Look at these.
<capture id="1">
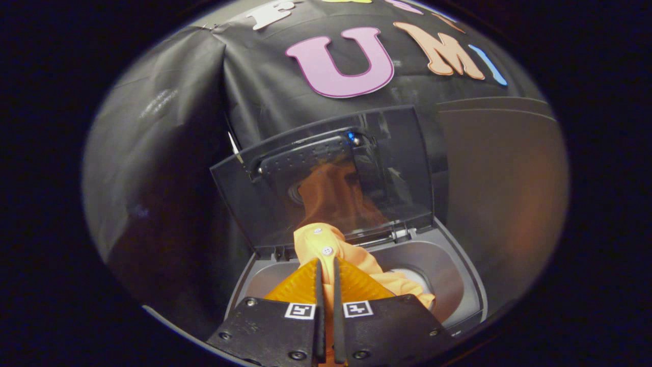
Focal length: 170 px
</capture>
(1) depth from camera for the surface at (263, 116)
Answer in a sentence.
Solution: The camera is 42.5 cm from the surface at (263, 116).
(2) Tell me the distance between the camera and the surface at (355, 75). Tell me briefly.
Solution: Looks like 35.6 cm.
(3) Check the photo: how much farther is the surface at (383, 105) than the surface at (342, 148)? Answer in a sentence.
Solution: I'd say 17.4 cm.
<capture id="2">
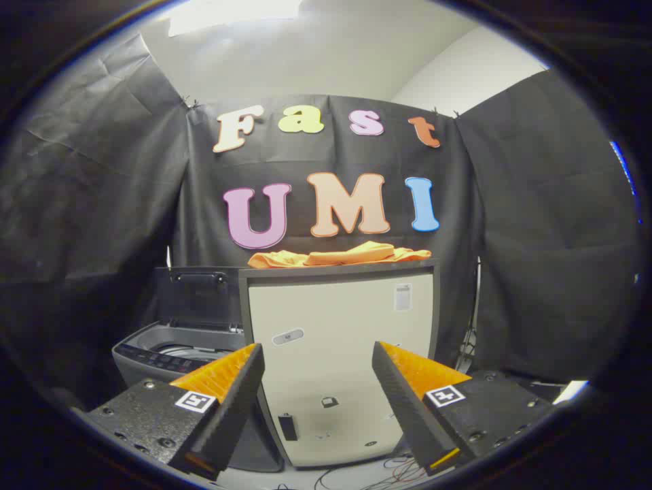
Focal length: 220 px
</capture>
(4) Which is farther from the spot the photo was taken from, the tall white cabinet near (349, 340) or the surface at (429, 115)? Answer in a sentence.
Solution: I'd go with the surface at (429, 115).
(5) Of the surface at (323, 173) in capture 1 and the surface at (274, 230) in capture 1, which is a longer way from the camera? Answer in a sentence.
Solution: The surface at (274, 230) in capture 1 lies farther out.
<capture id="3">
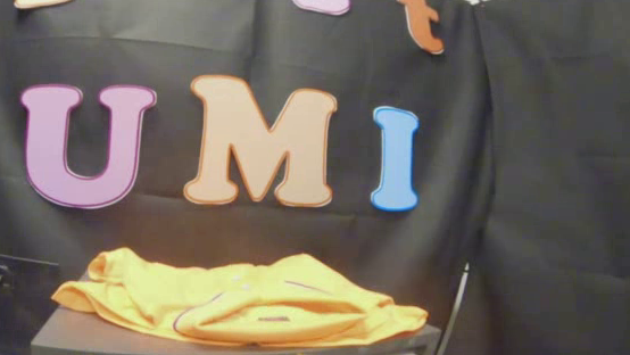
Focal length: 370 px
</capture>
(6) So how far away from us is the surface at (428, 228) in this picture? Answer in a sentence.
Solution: I'd say 99.0 cm.
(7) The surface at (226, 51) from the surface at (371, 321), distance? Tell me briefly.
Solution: Looks like 68.8 cm.
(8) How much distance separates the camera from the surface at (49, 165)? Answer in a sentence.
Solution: The camera is 61.6 cm from the surface at (49, 165).
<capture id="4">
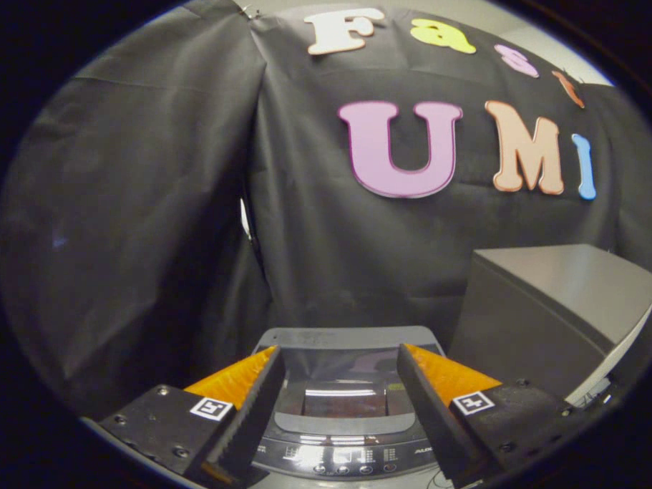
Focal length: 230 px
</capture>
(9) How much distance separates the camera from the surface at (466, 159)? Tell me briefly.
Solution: Roughly 38.8 cm.
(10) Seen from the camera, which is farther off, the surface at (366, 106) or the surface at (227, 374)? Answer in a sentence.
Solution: My answer is the surface at (366, 106).
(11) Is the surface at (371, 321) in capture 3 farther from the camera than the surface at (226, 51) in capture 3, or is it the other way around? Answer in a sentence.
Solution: The surface at (226, 51) in capture 3 is more distant.
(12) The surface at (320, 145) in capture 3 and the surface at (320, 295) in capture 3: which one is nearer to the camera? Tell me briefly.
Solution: the surface at (320, 295) in capture 3
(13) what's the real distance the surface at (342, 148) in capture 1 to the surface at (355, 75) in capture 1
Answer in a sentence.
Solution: They're about 33.4 cm apart.
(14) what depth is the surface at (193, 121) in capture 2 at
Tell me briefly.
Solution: 87.2 cm.
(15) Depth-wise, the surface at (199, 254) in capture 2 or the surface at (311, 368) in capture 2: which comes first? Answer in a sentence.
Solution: The surface at (311, 368) in capture 2 is nearer the lens.
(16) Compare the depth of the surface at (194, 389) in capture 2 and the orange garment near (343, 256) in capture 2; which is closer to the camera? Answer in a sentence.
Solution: The surface at (194, 389) in capture 2 is closest.
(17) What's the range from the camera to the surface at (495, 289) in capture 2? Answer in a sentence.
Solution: The camera is 91.4 cm from the surface at (495, 289) in capture 2.
